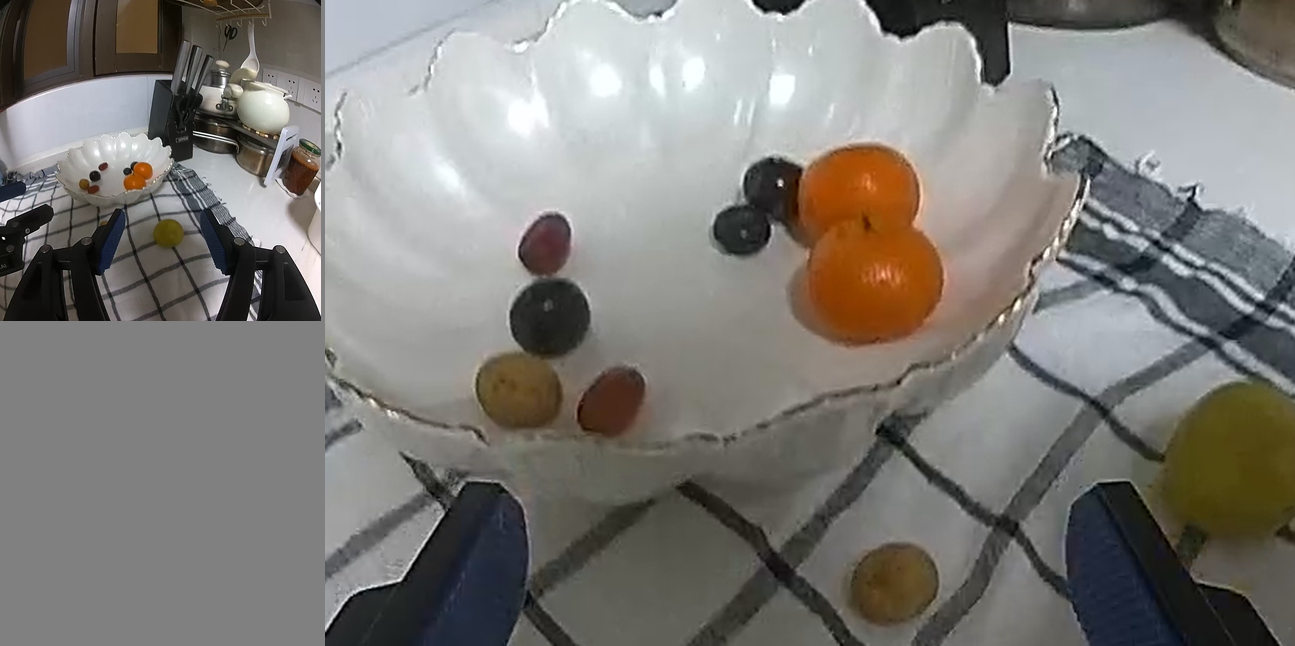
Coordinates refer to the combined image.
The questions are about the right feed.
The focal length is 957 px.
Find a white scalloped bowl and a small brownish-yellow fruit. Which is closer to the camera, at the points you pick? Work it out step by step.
White scalloped bowl: pixel (654, 110), depth ≈ 43.0 cm
Small brownish-yellow fruit: pixel (890, 579), depth ≈ 24.2 cm
Depths: 24.2 < 43.0
Closer: small brownish-yellow fruit
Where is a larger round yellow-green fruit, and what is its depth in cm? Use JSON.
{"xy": [1239, 460], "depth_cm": 24.4}
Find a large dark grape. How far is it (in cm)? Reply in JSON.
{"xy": [552, 315], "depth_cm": 31.8}
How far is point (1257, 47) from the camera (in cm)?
50.0
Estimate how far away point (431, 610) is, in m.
0.087
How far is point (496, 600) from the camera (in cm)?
10.3
